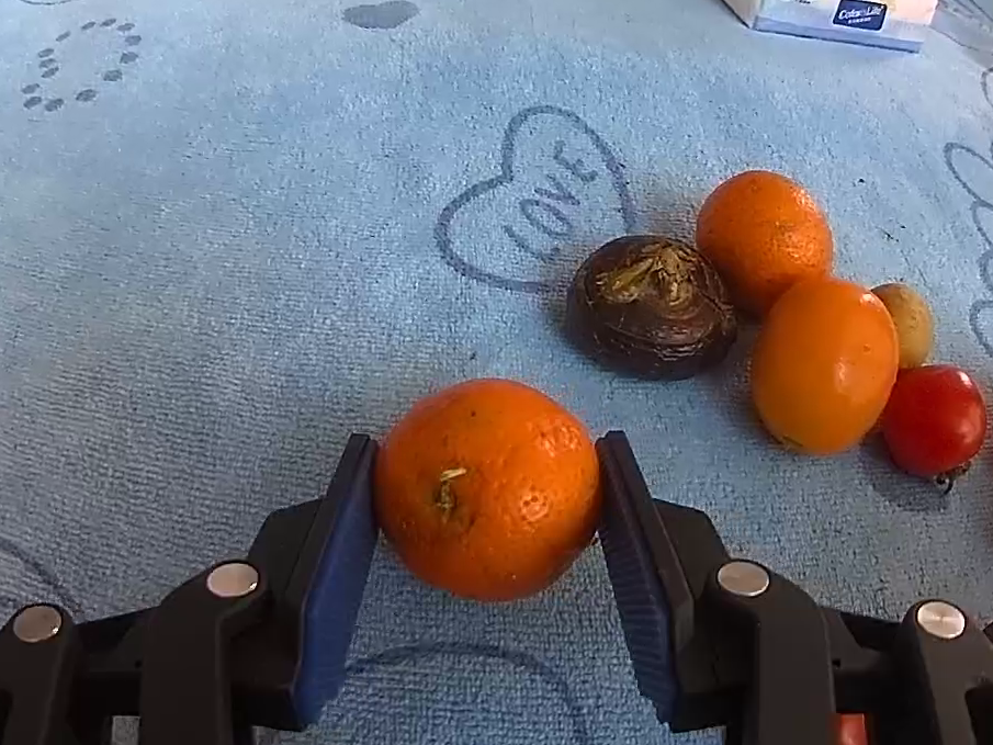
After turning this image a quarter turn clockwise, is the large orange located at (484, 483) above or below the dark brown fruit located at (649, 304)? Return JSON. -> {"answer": "above"}
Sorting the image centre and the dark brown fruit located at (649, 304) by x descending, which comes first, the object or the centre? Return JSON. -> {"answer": "the object"}
